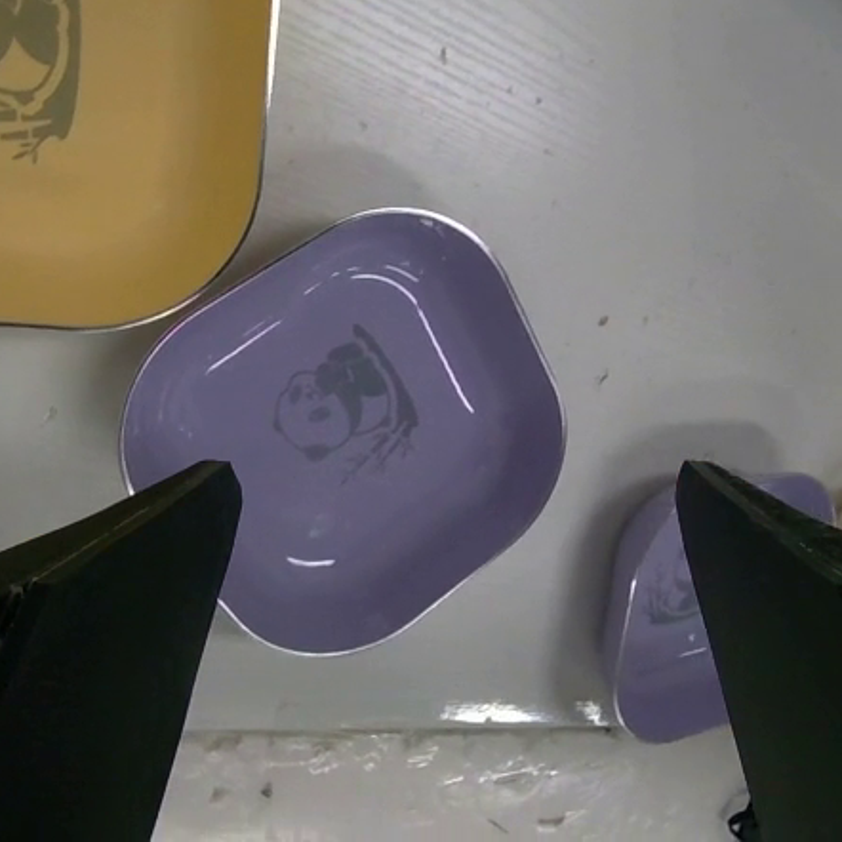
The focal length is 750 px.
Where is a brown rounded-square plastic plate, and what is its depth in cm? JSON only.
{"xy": [69, 98], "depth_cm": 21.8}
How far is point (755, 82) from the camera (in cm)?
34.4
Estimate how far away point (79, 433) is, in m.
0.24
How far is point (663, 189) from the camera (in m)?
0.33
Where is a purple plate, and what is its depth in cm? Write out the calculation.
Pixel: (370, 383)
Edge pixels: (242, 283), (470, 574)
Size in the image = sqrt((470 - 242)^2 + (574 - 283)^2) = 370 px
True size ≈ 14.1 cm
Distance = focal length * true size / size in the image = 750 * 14.1 / 370 = 28.6 cm
